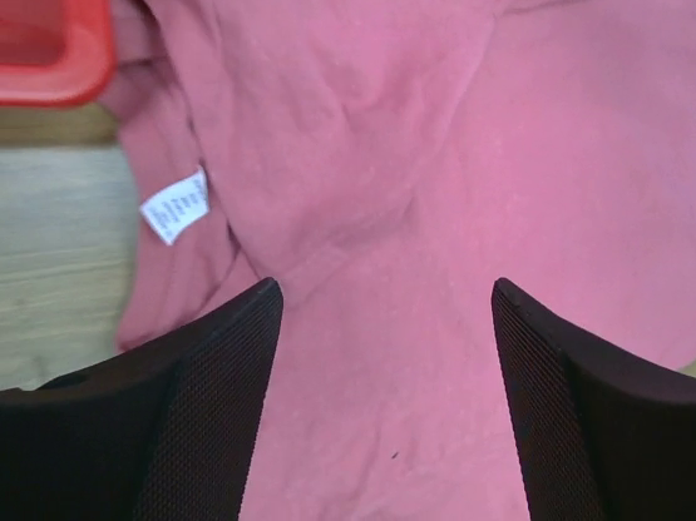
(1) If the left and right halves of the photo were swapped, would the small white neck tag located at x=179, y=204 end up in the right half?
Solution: yes
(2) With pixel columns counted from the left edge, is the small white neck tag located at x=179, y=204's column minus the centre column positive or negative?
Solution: negative
